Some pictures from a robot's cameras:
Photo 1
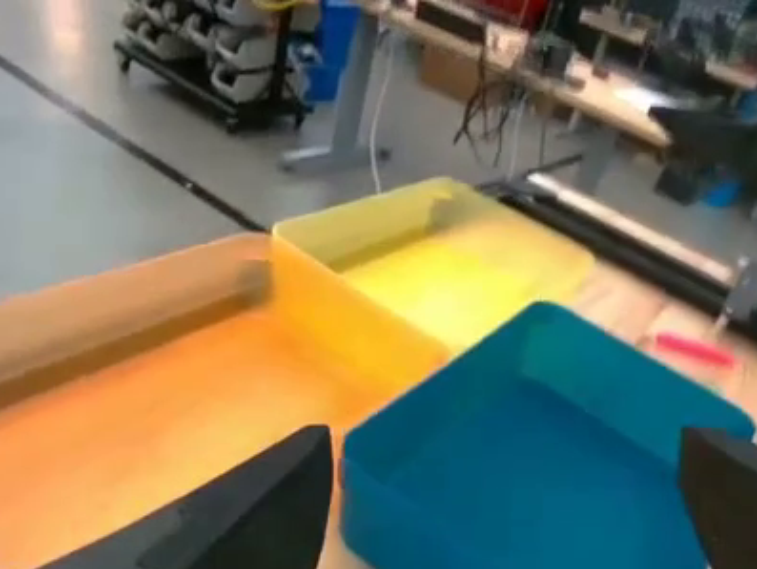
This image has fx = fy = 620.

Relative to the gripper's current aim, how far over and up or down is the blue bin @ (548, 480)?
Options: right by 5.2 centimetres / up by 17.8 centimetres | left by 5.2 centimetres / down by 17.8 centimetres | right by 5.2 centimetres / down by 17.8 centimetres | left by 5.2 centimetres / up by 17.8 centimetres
right by 5.2 centimetres / down by 17.8 centimetres

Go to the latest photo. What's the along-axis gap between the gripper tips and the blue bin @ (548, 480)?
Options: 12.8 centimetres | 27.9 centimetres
27.9 centimetres

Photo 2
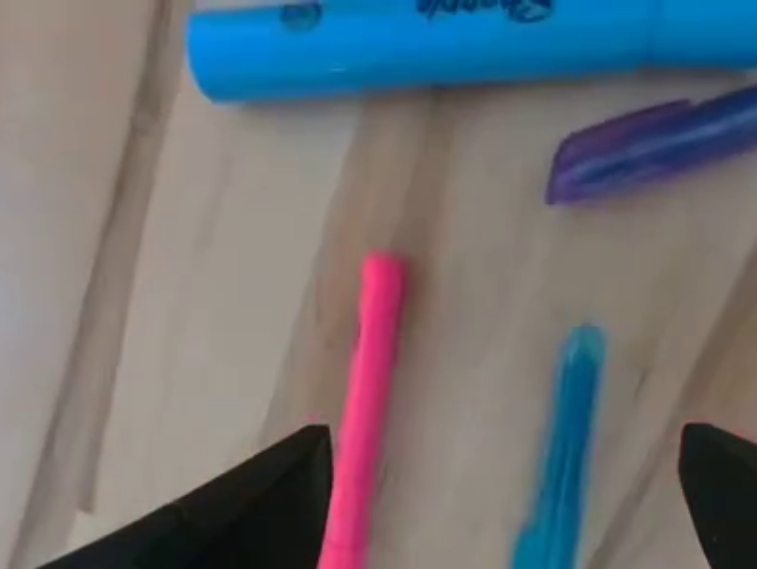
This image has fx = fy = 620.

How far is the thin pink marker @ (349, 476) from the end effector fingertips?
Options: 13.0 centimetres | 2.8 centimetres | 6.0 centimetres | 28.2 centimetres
6.0 centimetres

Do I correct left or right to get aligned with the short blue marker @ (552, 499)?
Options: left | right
right

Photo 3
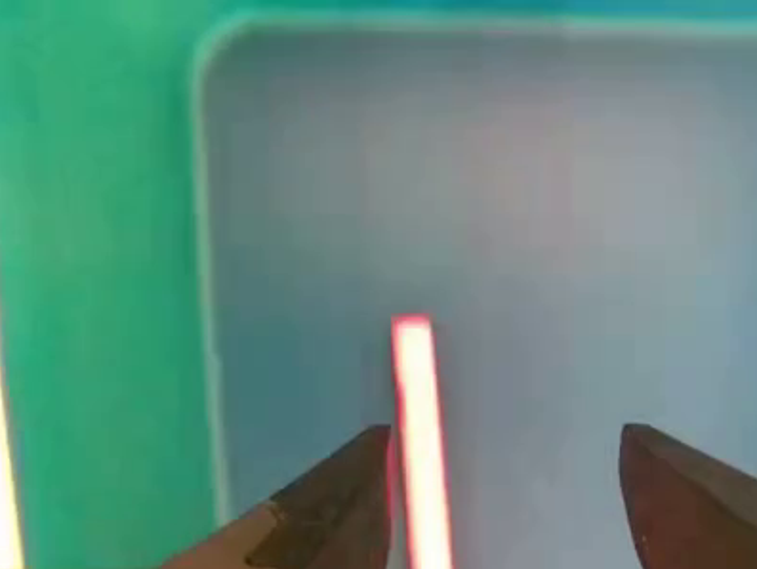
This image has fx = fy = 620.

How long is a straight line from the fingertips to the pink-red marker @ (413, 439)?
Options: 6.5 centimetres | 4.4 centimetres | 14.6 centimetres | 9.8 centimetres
4.4 centimetres

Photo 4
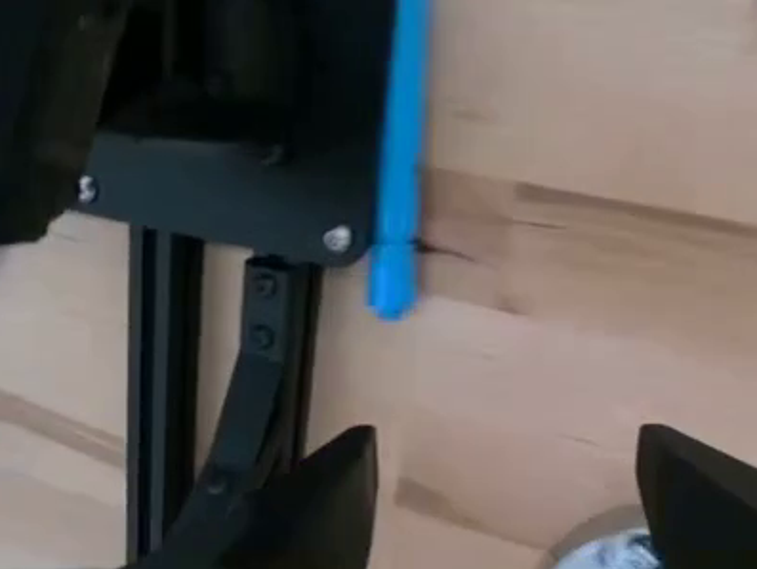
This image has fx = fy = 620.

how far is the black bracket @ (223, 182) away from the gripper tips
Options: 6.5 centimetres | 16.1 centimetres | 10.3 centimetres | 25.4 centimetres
16.1 centimetres

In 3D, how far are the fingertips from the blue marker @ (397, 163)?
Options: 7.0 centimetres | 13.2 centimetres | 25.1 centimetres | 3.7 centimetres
13.2 centimetres

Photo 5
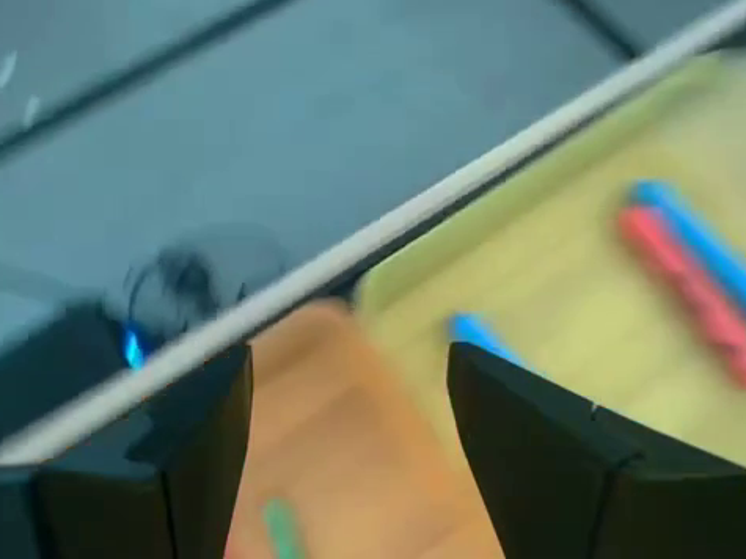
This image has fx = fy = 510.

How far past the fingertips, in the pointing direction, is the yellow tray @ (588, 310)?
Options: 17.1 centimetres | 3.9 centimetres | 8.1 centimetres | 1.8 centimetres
17.1 centimetres

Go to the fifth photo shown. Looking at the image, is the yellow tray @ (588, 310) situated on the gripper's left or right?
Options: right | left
right

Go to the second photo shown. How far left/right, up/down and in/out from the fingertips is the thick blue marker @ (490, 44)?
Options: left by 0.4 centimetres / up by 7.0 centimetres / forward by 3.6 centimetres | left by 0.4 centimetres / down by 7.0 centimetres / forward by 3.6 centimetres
left by 0.4 centimetres / up by 7.0 centimetres / forward by 3.6 centimetres

